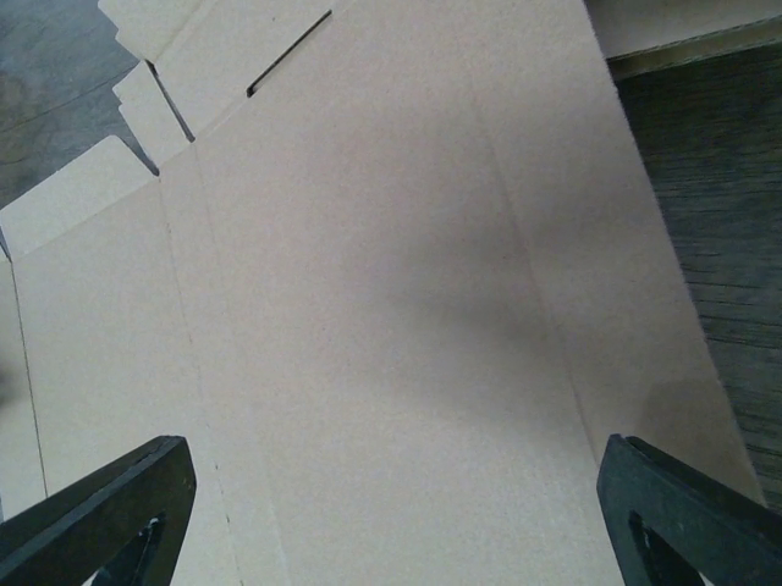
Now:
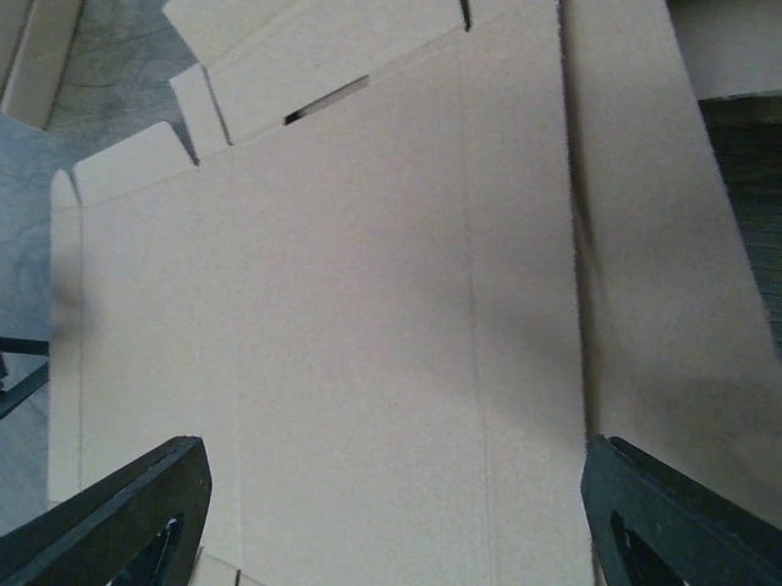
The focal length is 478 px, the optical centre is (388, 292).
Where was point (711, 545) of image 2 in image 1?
on the gripper
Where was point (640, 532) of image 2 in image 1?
on the gripper
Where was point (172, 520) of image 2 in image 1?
on the gripper
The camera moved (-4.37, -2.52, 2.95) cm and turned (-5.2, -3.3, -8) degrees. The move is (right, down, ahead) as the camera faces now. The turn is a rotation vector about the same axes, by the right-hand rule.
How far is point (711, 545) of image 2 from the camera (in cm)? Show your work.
Match in image 1: it moves with the camera, so can't triangulate
Depth by eye: about 5.8 cm
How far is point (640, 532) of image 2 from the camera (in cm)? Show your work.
Match in image 1: it moves with the camera, so can't triangulate
Depth by eye: about 7.4 cm
